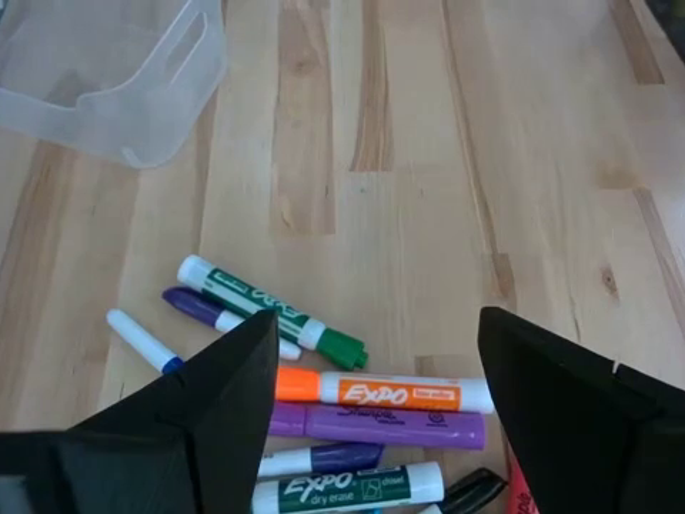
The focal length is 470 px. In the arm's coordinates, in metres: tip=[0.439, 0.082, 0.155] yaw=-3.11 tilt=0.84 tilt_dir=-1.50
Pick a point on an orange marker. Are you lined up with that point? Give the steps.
Orange marker: at (383, 391)
Spot straight below the gripper: (377, 419)
Offset right in the picture ≈ 0.003 m
Offset up in the picture ≈ 0.014 m
Picture right, in the arm's axes = (cos(yaw), sin(yaw)) = (cos(-3.11), sin(-3.11)) = (-1.000, -0.032)
Picture up, in the arm's axes = (-sin(yaw), cos(yaw)) = (0.032, -1.000)
Move = offset right × picture right + offset up × picture up = 0.003 × (-1.000, -0.032) + 0.014 × (0.032, -1.000) = (-0.003, -0.014) m
Goal = tip + move = (0.439, 0.082) + (-0.003, -0.014) = (0.436, 0.068) m
Length of the move = √((-0.003)² + (-0.014)²) = 0.014 m
Lined up (within 0.02 m)? 0.014 < 0.02, so yes
